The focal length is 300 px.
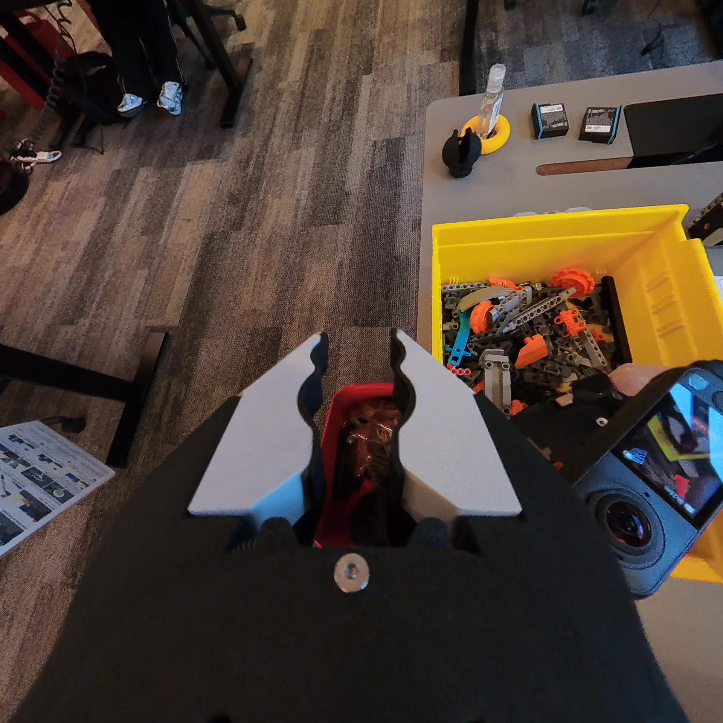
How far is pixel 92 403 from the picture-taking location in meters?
1.297

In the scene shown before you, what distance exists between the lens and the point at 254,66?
1868 millimetres

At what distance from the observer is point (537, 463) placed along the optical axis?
0.073m

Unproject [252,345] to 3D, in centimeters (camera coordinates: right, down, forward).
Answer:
(-45.0, -6.7, 124.7)

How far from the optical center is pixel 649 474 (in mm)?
123

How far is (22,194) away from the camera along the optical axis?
1859 millimetres

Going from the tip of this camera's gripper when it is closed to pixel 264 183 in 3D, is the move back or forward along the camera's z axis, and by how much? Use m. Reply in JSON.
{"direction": "forward", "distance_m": 1.380}

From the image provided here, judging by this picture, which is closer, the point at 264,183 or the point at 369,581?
the point at 369,581

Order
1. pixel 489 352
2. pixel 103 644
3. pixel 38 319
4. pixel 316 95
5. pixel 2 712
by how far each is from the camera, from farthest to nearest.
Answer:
pixel 316 95 → pixel 38 319 → pixel 2 712 → pixel 489 352 → pixel 103 644

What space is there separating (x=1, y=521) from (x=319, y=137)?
6.086ft

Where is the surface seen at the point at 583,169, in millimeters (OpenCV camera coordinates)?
(306, -264, 417)

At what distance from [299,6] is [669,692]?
10.222ft

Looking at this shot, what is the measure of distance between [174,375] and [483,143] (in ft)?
4.329

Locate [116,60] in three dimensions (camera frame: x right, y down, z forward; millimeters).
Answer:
(-1396, -1716, 1731)

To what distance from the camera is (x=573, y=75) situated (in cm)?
139.6

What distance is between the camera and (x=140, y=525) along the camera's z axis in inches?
2.39

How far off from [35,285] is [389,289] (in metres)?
1.856

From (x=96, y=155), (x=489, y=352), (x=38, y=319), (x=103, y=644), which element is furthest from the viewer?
(x=96, y=155)

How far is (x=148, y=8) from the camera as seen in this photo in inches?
60.80

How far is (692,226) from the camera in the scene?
0.346m

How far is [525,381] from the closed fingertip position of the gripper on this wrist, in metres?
0.243

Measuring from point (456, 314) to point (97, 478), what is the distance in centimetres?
116.2

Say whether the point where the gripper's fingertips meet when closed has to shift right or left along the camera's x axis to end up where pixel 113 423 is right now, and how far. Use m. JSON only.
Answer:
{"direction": "left", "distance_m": 1.021}

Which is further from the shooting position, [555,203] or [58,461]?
[58,461]

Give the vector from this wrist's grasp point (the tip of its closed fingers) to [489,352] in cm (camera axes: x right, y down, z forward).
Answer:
(13.4, 0.5, 16.3)

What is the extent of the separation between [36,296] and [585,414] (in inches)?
90.53

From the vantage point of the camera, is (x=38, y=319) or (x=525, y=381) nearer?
(x=525, y=381)
